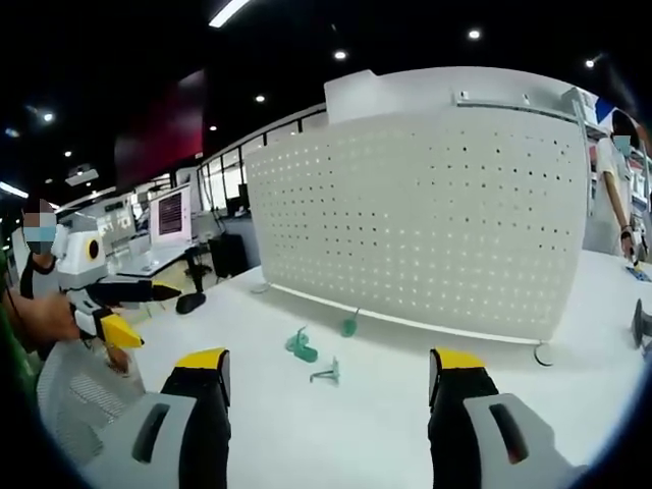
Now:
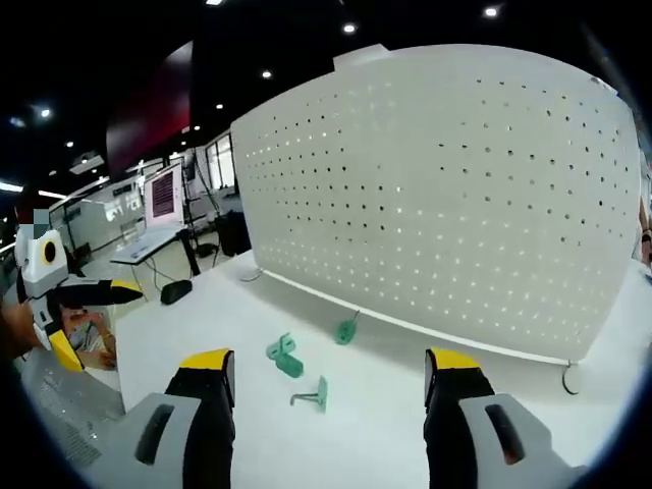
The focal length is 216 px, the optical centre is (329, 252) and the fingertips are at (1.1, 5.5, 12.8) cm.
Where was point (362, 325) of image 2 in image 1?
[361, 322]
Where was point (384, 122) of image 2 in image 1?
[374, 164]
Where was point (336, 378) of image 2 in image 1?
[345, 361]
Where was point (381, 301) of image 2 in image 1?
[376, 302]
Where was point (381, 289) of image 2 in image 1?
[375, 292]
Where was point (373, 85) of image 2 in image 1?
[368, 133]
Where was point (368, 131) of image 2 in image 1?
[362, 171]
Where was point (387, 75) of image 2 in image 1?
[379, 126]
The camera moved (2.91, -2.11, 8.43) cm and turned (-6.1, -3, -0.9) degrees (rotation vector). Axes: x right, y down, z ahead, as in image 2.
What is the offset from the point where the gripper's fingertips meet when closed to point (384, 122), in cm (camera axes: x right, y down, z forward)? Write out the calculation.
In image 1: (374, 164)
Lens distortion: too large to triangulate
Depth by eye: about 21.0 cm
Right of the camera: about 6.3 cm
Down from the camera: about -14.9 cm
From the fingertips = (right, down, depth) - fingertips = (6.3, -14.9, 21.0) - (1.1, 5.5, 12.8) = (5.2, -20.4, 8.2) cm
Between the fingers? no
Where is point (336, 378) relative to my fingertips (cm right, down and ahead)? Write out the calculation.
In image 1: (345, 361)
Lens distortion: too large to triangulate
Depth by eye: about 23.8 cm
Right of the camera: about 0.9 cm
Down from the camera: about 15.9 cm
From the fingertips = (right, down, depth) - fingertips = (0.9, 15.9, 23.8) - (1.1, 5.5, 12.8) = (-0.2, 10.4, 11.0) cm
Between the fingers? no
